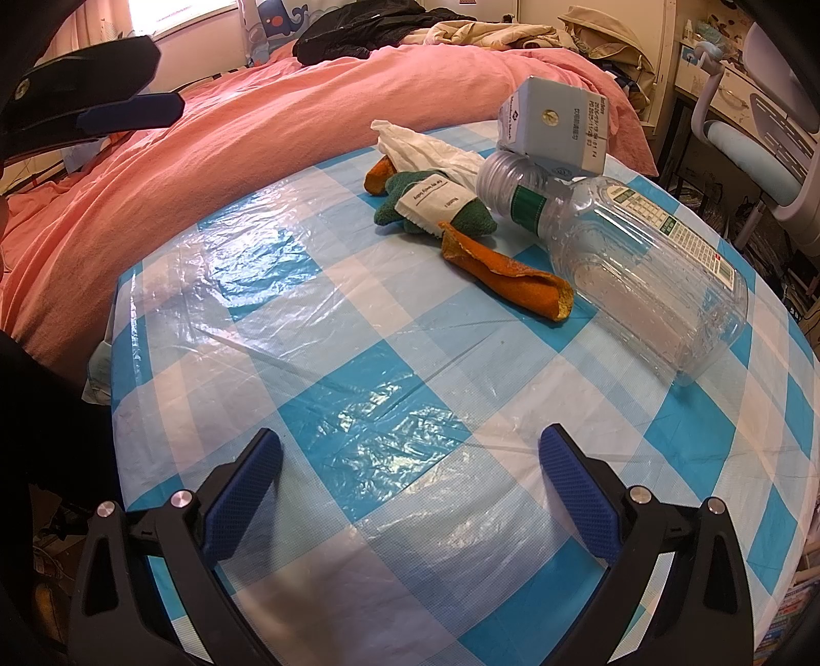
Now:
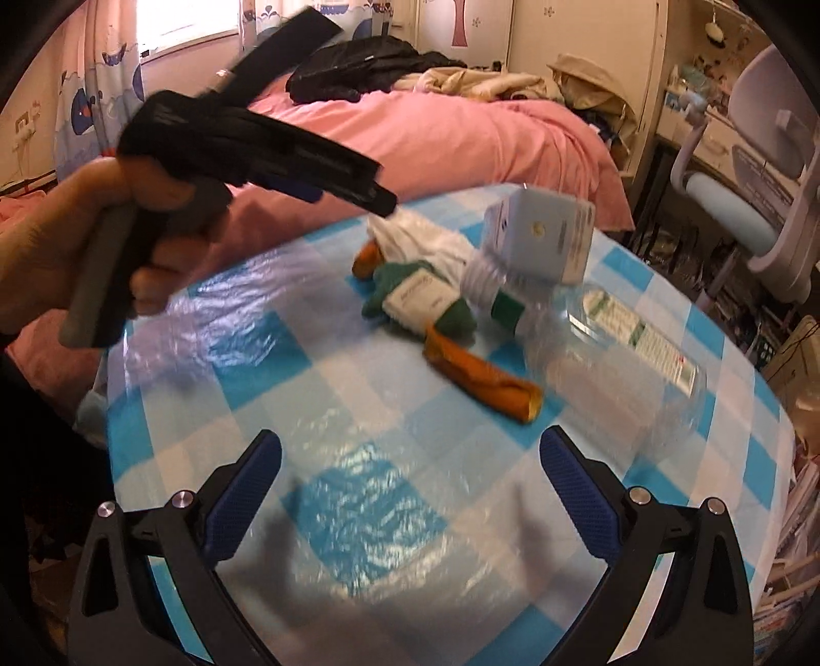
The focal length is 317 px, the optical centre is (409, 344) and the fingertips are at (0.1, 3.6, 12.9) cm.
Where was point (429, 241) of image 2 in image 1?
[443, 158]
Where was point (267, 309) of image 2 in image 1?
[277, 227]
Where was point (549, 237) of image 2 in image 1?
[562, 124]
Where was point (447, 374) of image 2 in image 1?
[466, 271]
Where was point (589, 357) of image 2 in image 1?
[619, 248]
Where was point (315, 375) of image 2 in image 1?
[326, 281]
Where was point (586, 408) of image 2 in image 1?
[621, 314]
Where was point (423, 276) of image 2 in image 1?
[437, 179]
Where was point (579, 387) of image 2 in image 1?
[611, 287]
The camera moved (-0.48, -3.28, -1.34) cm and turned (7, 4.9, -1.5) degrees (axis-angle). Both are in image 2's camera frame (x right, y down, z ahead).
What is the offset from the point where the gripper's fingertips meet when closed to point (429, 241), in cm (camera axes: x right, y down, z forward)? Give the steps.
Match in image 1: (443, 158)
Lens distortion: too large to triangulate
Depth by eye ≈ 24.1 cm
Right of the camera ≈ 1.5 cm
Down from the camera ≈ -8.1 cm
Offset = (right, down, depth) - fingertips = (1.5, -8.1, 24.1) - (0.1, 3.6, 12.9) = (1.4, -11.7, 11.2) cm
Between the fingers? no
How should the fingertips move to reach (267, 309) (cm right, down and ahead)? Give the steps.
Match in image 1: (277, 227)
Lens distortion: too large to triangulate
Depth by eye ≈ 20.1 cm
Right of the camera ≈ -9.8 cm
Down from the camera ≈ -2.4 cm
Offset = (right, down, depth) - fingertips = (-9.8, -2.4, 20.1) - (0.1, 3.6, 12.9) = (-9.9, -6.0, 7.2) cm
Between the fingers? no
